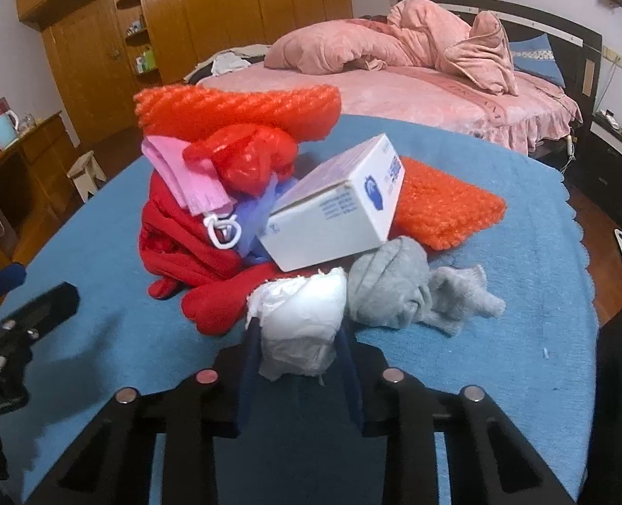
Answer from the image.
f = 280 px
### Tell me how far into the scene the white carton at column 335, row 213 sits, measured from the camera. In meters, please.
0.114 m.

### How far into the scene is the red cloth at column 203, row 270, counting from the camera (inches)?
It's 5.9 in away.

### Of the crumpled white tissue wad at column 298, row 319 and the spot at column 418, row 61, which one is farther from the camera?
I'd go with the spot at column 418, row 61.

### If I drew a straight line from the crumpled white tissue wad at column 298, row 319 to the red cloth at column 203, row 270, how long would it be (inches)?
Roughly 2.9 in in a straight line.

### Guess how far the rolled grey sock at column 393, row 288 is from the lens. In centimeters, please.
Depth: 11.6 cm.

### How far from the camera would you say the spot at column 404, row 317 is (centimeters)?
It's 12.2 cm away.

